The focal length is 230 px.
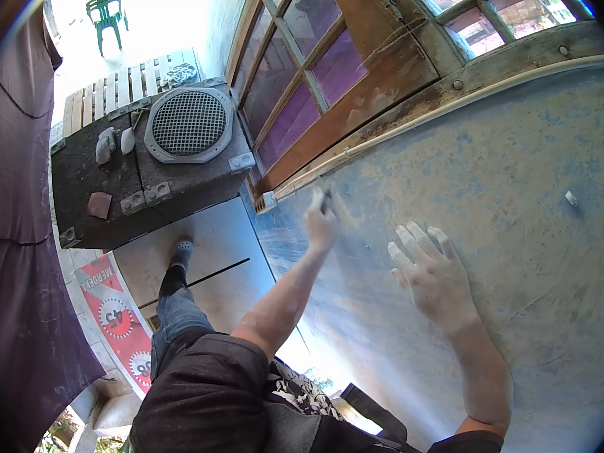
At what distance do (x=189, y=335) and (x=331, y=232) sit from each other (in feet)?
1.319

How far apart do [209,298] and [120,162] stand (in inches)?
35.98

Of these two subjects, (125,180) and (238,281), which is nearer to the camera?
(125,180)

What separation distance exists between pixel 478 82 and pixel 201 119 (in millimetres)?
807

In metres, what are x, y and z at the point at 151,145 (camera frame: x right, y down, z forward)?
(-0.518, -0.282, 0.641)

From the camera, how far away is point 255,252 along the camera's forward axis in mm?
1377

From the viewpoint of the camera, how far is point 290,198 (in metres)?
0.742

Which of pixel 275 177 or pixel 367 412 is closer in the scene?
pixel 367 412

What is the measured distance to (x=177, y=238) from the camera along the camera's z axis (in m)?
1.169

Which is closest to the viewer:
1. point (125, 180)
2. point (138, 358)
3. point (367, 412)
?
point (367, 412)

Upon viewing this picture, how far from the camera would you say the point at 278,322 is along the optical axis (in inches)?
14.87

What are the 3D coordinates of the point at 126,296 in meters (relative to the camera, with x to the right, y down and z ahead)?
(-0.991, 0.378, 0.986)

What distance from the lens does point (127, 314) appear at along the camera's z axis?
97.8 centimetres

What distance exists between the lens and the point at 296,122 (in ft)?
2.296

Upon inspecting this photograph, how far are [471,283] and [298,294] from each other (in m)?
0.302

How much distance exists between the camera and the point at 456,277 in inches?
10.28

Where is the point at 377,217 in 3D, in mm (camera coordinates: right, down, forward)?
(142, -17, 419)

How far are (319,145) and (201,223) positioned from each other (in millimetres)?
978

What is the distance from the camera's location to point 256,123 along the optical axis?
87.1 centimetres

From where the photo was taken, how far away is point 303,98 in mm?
582

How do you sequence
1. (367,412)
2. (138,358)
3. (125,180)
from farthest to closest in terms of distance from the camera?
(138,358) → (125,180) → (367,412)

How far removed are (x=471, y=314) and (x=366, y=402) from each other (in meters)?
0.243
